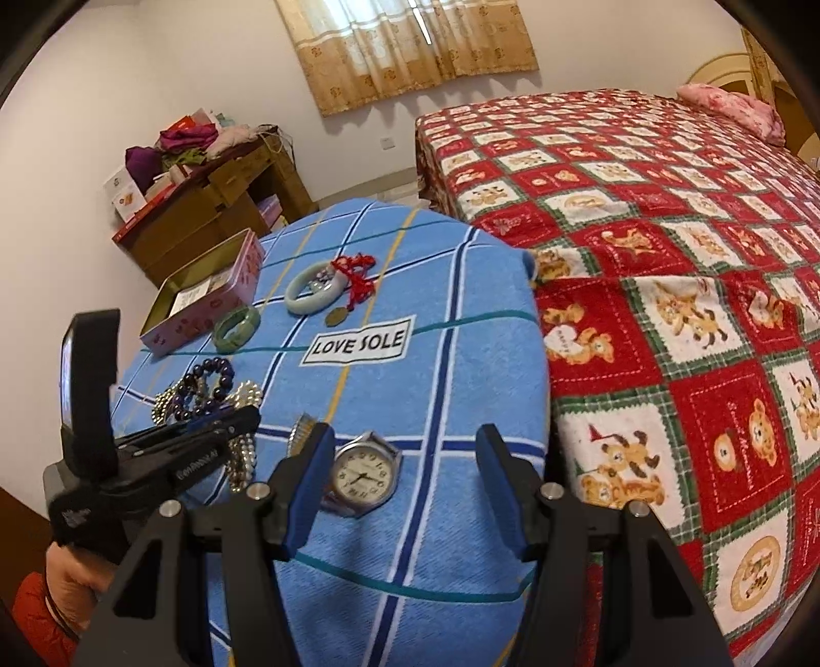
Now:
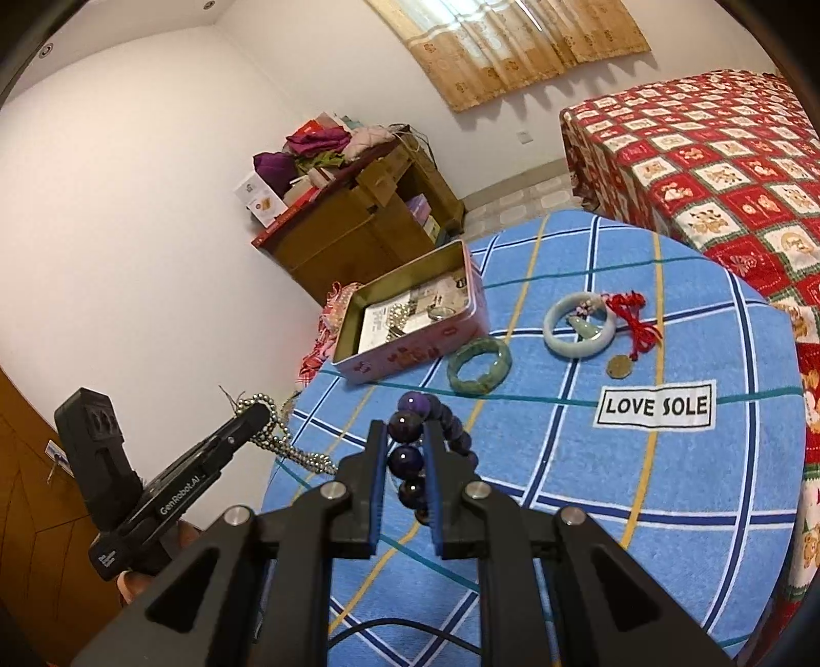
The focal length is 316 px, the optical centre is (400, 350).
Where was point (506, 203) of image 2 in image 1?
hidden
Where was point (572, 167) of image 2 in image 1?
[421, 171]
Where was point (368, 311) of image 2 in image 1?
[179, 295]
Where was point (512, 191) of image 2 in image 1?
[367, 194]
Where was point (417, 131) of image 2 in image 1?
[284, 132]
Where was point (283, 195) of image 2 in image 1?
[145, 191]
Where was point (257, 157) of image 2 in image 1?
[129, 150]
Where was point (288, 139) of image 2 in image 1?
[162, 134]
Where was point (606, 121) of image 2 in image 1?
[446, 125]
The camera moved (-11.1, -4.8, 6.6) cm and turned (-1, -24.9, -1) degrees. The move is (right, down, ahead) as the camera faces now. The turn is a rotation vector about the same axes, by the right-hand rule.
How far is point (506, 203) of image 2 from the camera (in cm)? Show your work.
Match in image 1: hidden, so can't triangulate
Estimated depth ≈ 188.7 cm
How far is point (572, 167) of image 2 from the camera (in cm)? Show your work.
Match in image 1: (421, 171)
Lens distortion: too large to triangulate
Estimated depth ≈ 106.6 cm
